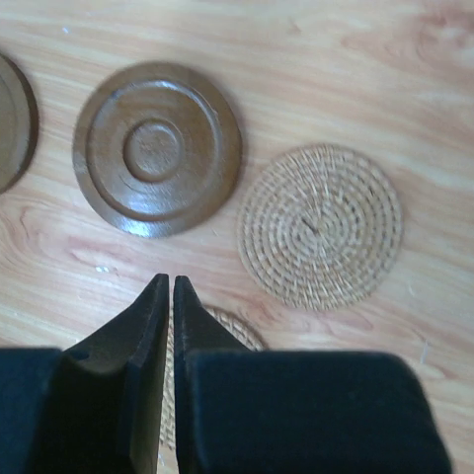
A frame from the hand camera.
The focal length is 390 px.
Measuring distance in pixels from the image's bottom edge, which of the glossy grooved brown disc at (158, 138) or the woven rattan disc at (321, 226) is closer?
the woven rattan disc
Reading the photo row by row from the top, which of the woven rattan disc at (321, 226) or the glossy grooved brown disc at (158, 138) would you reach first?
the glossy grooved brown disc
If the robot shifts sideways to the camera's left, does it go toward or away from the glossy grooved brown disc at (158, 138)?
toward
